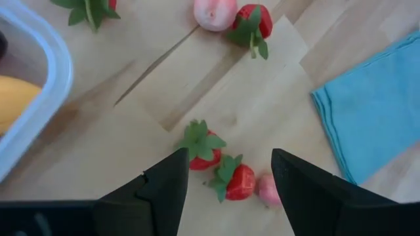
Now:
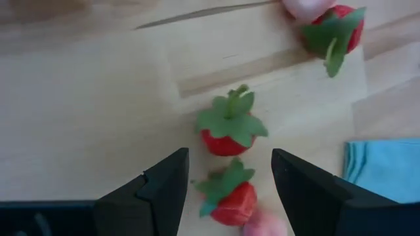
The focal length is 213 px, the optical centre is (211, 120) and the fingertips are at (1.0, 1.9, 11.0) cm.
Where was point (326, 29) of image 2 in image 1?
[242, 30]
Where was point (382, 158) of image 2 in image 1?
[343, 91]
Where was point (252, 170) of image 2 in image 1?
[240, 155]
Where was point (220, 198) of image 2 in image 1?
[227, 185]
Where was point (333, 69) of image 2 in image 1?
[264, 52]
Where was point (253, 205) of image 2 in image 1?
[252, 178]
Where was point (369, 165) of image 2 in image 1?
[335, 102]
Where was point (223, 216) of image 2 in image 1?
[234, 195]
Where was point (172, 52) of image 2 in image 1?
[147, 105]
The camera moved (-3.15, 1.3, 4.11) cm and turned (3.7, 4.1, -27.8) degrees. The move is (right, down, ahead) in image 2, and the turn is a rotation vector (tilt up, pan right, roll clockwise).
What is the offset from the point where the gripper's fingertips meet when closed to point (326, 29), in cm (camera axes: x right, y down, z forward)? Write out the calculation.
Same point in image 1: (242, 30)
Lens distortion: small
Without the rotation = (242, 30) rotated by (-3.7, -4.1, 27.8) degrees = (260, 67)
Disparity in x = 260 − 326 = -66 px
Pixels from centre = 260 − 211 = 49 px
Depth = (focal length × move right − pixels from centre × move ahead) / disparity = (213 × (-3.15) − 49 × 4.11) / (-66) = (-670.95 − 201.39) / (-66) = -872.34 / (-66) = 13.2 cm
Right of the camera = (x − centre x) × depth / focal length = (326 − 211) × 13.2 / 213 = 7.1 cm
Down from the camera = (y − centre y) × depth / focal length = (29 − 120) × 13.2 / 213 = -5.6 cm
Offset = (right, down, depth) − fingertips = (7.1, -5.6, 13.2) − (1.0, 1.9, 11.0) = (6.1, -7.5, 2.2) cm
Between the fingers? no
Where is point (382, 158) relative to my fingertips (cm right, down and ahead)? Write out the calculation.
Same point in image 1: (343, 91)
Lens distortion: small
Without the rotation = (343, 91) rotated by (-3.7, -4.1, 27.8) degrees = (319, 164)
Disparity in x = 319 − 382 = -63 px
Pixels from centre = 319 − 211 = 108 px
Depth = (focal length × move right − pixels from centre × move ahead) / disparity = (213 × (-3.15) − 108 × 4.11) / (-63) = (-670.95 − 443.88) / (-63) = -1114.83 / (-63) = 17.7 cm
Right of the camera = (x − centre x) × depth / focal length = (382 − 211) × 17.7 / 213 = 14.2 cm
Down from the camera = (y − centre y) × depth / focal length = (158 − 120) × 17.7 / 213 = 3.2 cm
Offset = (right, down, depth) − fingertips = (14.2, 3.2, 17.7) − (1.0, 1.9, 11.0) = (13.2, 1.3, 6.7) cm
Between the fingers? no
